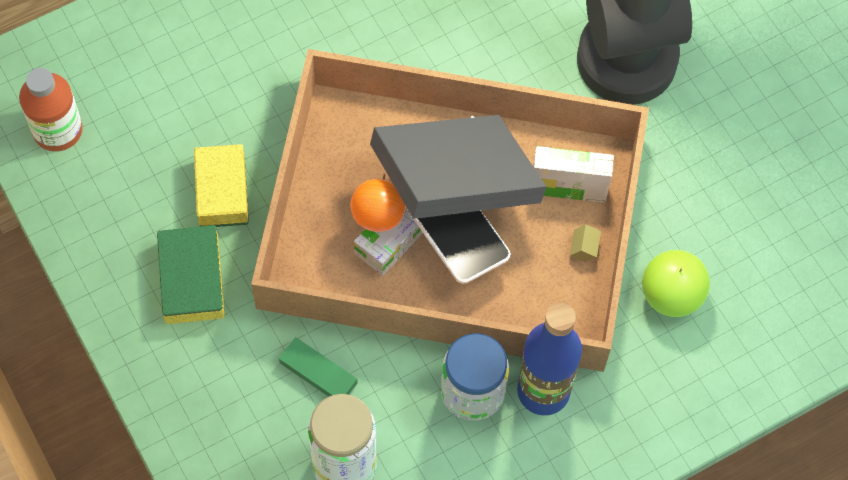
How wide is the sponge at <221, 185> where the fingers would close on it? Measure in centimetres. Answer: About 6 cm.
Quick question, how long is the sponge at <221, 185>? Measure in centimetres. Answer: About 9 cm.
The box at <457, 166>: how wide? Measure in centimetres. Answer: About 16 cm.
